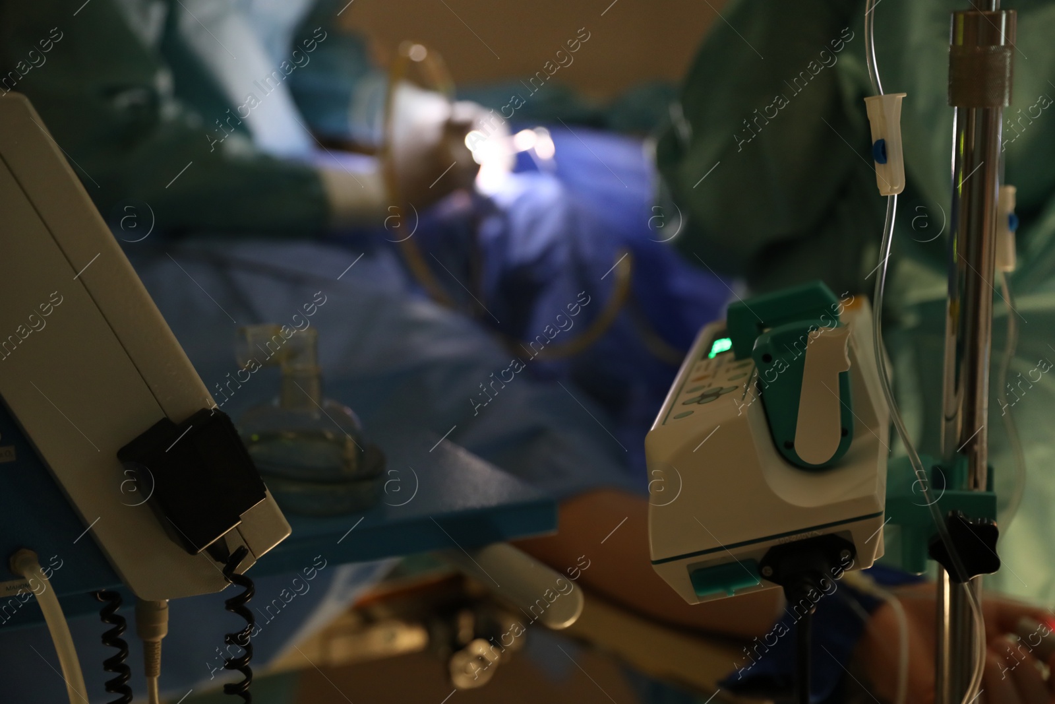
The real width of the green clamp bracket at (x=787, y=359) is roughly 6.8 cm.
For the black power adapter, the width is 6.6 cm.
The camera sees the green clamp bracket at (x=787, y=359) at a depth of 72.7 cm.
